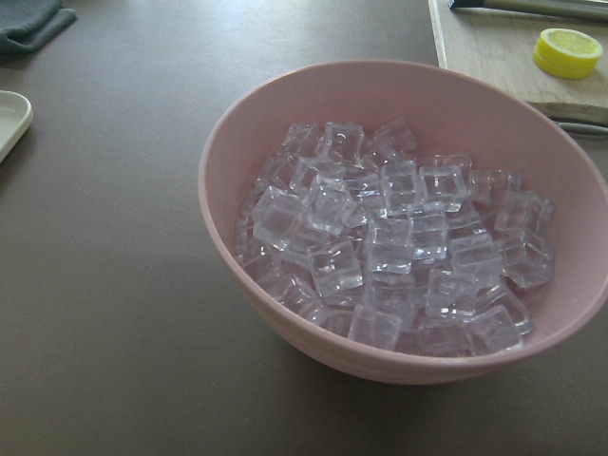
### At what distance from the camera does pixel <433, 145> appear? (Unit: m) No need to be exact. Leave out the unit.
0.30

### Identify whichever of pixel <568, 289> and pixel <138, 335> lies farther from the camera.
pixel <138, 335>

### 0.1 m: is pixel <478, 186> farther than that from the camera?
yep

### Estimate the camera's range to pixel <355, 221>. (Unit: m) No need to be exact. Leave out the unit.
0.25

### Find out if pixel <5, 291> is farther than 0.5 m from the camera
nope

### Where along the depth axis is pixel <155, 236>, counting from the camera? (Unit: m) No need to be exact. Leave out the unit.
0.31

